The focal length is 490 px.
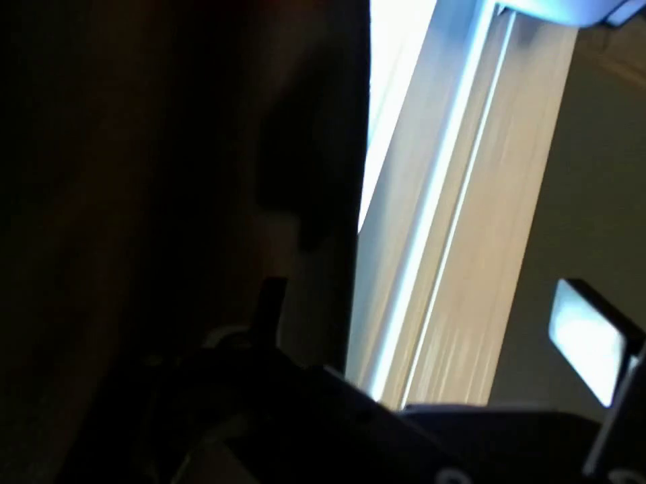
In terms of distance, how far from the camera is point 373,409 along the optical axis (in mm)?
87

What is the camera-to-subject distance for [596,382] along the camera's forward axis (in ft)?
0.439

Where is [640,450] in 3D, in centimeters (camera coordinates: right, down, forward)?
(4.8, 3.1, 7.4)

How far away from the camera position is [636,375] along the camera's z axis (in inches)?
3.81

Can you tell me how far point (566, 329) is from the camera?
15.2 cm

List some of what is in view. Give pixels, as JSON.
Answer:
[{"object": "curtain", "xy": [93, 175]}]

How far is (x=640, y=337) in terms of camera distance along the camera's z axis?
12.5 centimetres

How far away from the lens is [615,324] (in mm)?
127

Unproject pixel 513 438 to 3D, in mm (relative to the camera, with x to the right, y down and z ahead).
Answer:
(34, 35, 87)

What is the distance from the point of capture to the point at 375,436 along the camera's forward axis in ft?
0.258

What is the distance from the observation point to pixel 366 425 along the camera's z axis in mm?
82
